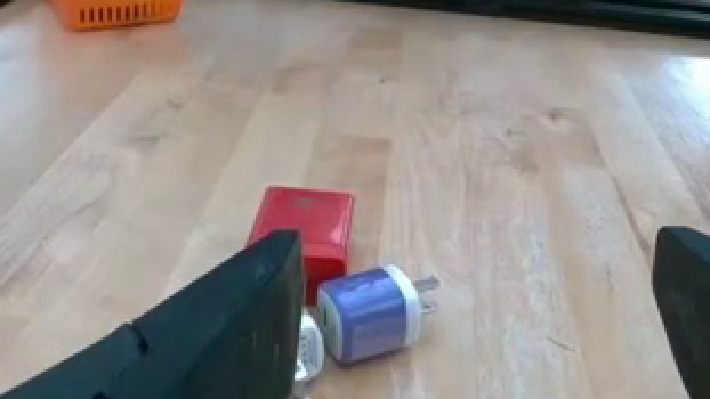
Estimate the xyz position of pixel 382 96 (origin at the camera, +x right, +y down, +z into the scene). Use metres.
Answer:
(0.021, -0.076, 0.539)

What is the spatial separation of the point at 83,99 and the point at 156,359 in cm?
46.8

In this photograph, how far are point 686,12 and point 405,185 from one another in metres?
0.466

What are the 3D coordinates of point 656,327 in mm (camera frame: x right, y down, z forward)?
(141, 59, 342)

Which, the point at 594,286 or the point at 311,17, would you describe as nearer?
the point at 594,286

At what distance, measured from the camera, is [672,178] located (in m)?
0.462

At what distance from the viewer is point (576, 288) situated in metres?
0.363

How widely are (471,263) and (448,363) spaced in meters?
0.072

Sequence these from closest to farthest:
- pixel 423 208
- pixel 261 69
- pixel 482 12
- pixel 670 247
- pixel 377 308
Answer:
1. pixel 670 247
2. pixel 377 308
3. pixel 423 208
4. pixel 261 69
5. pixel 482 12

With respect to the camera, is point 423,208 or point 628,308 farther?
point 423,208

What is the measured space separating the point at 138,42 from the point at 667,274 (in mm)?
557

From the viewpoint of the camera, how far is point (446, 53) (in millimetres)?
622

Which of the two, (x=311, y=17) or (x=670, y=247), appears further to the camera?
(x=311, y=17)

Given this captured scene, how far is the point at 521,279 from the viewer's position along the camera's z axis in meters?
0.366

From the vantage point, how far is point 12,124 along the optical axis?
46.7cm

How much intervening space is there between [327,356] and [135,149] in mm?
204

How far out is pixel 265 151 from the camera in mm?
458

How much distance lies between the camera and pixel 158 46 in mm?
590

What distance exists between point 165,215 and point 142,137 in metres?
0.090

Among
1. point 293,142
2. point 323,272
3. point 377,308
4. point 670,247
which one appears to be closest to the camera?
point 670,247

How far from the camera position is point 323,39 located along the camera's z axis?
24.93 inches

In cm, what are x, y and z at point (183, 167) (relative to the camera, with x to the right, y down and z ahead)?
(-9.8, -1.9, 43.6)

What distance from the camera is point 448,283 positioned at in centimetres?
36.2
